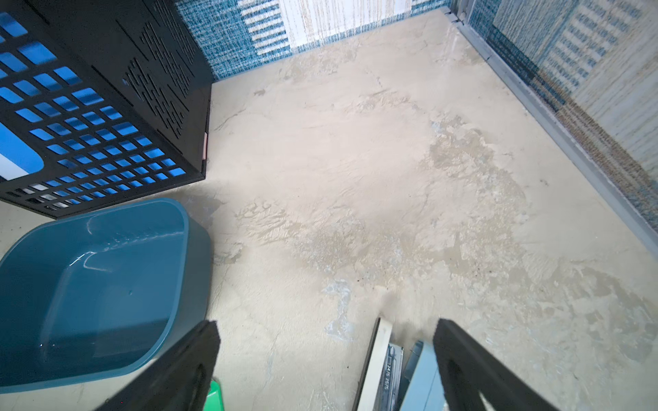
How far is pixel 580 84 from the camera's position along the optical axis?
1.042ft

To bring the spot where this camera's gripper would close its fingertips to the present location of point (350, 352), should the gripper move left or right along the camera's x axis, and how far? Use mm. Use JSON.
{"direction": "right", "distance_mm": 26}

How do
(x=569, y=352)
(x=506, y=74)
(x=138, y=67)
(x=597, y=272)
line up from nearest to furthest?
(x=569, y=352) → (x=597, y=272) → (x=138, y=67) → (x=506, y=74)

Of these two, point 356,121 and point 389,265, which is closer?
point 389,265

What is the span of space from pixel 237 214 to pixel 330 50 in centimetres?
34.4

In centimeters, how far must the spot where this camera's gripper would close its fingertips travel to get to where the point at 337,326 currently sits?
16.9

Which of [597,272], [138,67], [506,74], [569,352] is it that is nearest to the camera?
[569,352]

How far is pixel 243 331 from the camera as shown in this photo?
0.26 meters

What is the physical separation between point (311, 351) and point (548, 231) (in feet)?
0.94

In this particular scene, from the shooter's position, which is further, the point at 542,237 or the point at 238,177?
the point at 238,177

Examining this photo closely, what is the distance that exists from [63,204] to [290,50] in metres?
0.47

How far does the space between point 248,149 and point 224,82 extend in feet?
0.61

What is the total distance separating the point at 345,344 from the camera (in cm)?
23.9

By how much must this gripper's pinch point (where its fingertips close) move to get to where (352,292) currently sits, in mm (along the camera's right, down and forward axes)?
(30, 43, 165)

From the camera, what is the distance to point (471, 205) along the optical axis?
0.28 meters

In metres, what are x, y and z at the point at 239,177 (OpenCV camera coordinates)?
(-0.131, -0.036, 0.355)

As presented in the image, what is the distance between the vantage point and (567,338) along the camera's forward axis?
0.700ft

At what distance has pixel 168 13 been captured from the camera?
0.36m

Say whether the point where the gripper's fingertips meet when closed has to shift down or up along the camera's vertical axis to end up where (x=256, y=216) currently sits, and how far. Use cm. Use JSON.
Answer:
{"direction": "up", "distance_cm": 3.3}

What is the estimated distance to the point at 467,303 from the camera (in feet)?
0.78

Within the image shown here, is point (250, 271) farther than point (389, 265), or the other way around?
point (250, 271)

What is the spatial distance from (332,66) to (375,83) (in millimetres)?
93

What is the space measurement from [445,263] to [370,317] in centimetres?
10.0

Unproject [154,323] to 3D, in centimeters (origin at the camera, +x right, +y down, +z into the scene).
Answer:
(-20.8, 13.6, 28.1)

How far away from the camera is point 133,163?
31.5 centimetres

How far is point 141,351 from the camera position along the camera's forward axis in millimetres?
269

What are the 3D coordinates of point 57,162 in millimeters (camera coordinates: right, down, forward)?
(-336, -48, 290)
